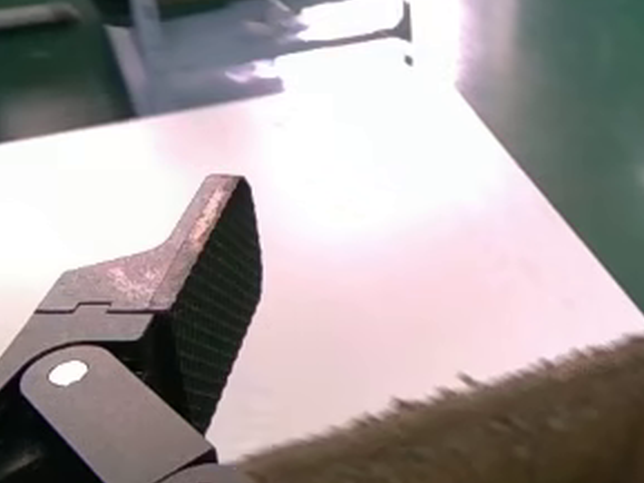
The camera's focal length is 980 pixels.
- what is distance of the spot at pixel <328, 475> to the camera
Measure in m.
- 0.426 m
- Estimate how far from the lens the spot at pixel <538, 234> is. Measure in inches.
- 37.2 in
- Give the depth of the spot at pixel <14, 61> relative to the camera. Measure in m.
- 2.587 m
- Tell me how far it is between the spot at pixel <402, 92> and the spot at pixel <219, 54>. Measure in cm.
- 72.4 cm
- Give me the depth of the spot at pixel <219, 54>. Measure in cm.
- 180.8 cm
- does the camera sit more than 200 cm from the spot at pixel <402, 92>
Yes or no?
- No
